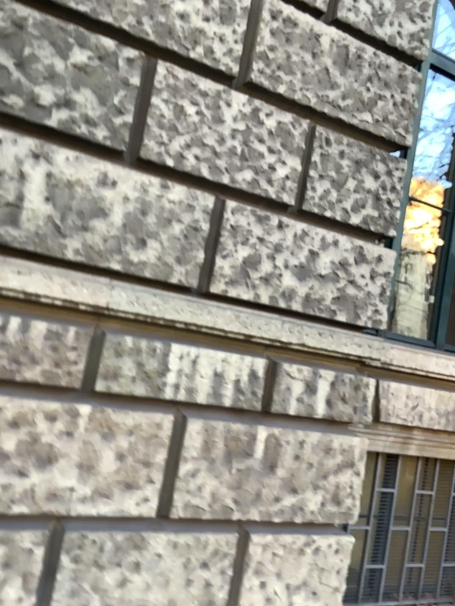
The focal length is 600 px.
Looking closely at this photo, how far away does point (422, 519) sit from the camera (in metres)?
4.14

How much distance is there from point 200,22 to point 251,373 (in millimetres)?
1661

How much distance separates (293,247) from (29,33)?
4.97 feet

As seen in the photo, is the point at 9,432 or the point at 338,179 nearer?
the point at 9,432

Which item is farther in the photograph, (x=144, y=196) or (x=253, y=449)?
(x=253, y=449)

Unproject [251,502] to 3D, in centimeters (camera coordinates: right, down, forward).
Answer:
(11, 95, 290)

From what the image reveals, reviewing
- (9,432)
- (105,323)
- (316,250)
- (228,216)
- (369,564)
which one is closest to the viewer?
(9,432)

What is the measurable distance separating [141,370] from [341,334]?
111 cm

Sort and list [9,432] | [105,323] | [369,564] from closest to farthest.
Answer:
[9,432]
[105,323]
[369,564]

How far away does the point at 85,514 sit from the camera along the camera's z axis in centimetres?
252

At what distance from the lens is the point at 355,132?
3.16 meters

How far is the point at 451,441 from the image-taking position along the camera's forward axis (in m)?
3.95

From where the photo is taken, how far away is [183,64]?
8.83 feet

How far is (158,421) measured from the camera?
2678mm

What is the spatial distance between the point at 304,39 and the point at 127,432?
6.89ft

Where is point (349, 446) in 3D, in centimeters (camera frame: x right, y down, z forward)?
(64, 76, 321)

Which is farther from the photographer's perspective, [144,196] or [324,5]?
[324,5]

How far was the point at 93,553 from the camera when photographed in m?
2.54

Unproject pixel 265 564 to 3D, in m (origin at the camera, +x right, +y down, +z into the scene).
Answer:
(0.18, 1.26, 2.95)

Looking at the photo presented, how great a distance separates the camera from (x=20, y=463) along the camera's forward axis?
2391 mm

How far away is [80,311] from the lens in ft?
8.22

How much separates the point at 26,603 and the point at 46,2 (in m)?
2.42

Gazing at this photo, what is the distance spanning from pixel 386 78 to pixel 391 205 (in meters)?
0.69
